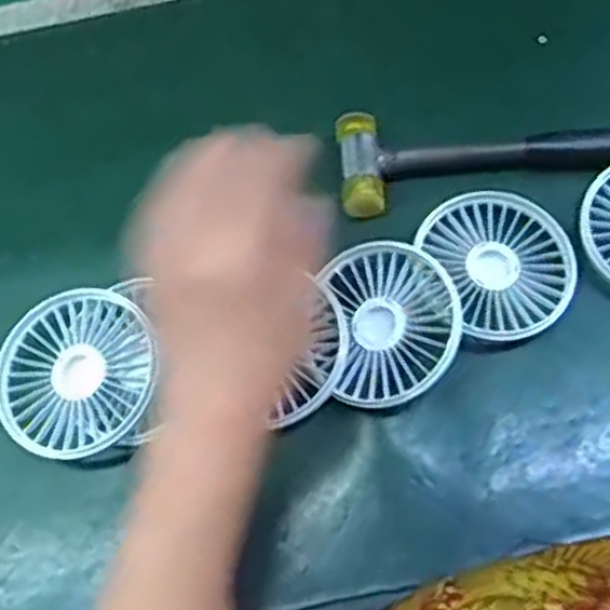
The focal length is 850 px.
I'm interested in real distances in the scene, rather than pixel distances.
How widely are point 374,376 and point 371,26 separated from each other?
0.800ft

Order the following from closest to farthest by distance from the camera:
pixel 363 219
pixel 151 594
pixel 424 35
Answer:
1. pixel 151 594
2. pixel 363 219
3. pixel 424 35

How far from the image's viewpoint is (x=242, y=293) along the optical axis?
35.8 cm

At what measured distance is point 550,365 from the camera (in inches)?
17.90

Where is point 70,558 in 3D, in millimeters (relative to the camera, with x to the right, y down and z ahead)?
(-117, 127, 436)

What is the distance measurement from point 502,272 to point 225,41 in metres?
0.226

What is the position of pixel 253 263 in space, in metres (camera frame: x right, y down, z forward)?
(-0.022, -0.017, 0.359)

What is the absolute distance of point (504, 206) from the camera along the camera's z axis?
484 mm

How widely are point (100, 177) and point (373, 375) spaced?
20.4 centimetres

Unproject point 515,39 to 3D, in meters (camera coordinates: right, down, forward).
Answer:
(0.136, -0.172, 0.541)

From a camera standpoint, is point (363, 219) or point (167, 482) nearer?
point (167, 482)

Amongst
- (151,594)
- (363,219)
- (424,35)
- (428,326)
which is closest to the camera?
(151,594)

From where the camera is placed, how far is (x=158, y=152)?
510mm

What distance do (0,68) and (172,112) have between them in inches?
4.99

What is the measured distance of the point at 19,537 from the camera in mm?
442

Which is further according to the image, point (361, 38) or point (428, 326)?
point (361, 38)

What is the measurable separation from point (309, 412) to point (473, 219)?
0.146m

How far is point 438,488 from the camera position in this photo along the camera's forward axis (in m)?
0.440

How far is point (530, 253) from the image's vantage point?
1.556 feet

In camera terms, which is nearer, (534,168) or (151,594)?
(151,594)

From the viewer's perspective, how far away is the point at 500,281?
0.466 meters

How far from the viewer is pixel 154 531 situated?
35.9 centimetres

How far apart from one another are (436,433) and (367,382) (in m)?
0.047
